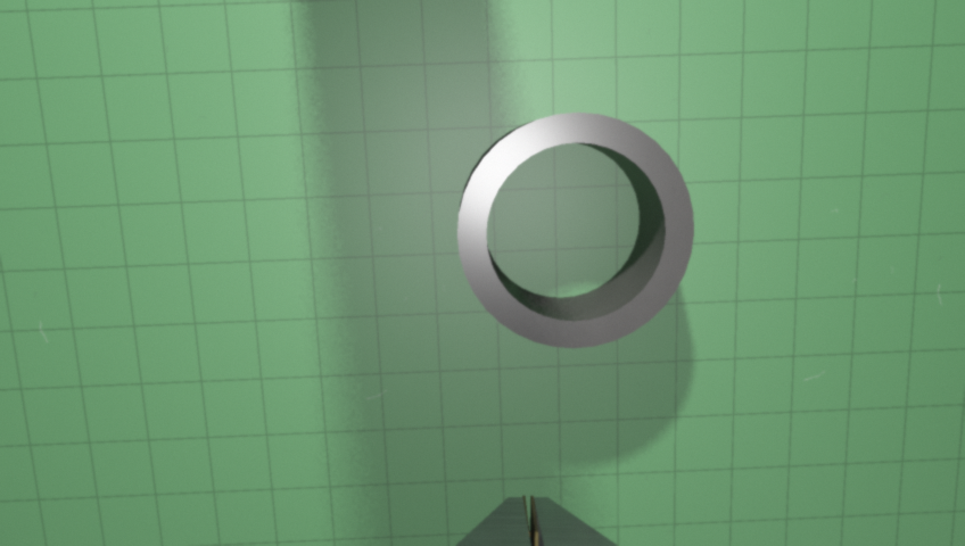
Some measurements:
Centering the claw on the roll of tape at pixel (x=643, y=265) means moving it 6 centimetres right and 2 centimetres up.
In the photo, pixel (x=749, y=120) is found to the right of the gripper.
Ignoring sideways offset, pixel (x=880, y=54) is ahead of the fingertips along the gripper's pointing direction by 22 centimetres.
The up/down offset of pixel (x=749, y=120) from the tool axis, in the tool frame, is 9 centimetres up.
From the lens, the roll of tape at pixel (x=643, y=265) is about 33 centimetres away.
For a straight-on approach to pixel (x=62, y=278), shift the end effector 21 centimetres left and 1 centimetre up.
